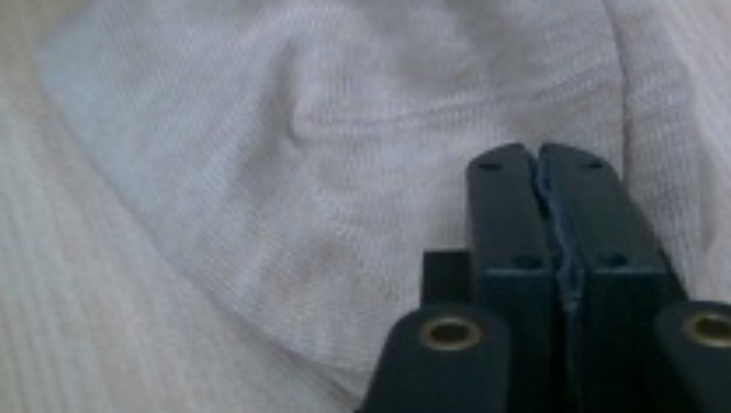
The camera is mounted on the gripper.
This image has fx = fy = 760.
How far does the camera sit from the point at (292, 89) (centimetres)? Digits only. 10.5
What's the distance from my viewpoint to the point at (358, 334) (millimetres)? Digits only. 101
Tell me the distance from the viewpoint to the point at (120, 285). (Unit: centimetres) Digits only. 13.1
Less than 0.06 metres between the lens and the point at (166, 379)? No
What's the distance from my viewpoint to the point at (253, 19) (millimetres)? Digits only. 104
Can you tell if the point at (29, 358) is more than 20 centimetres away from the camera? No
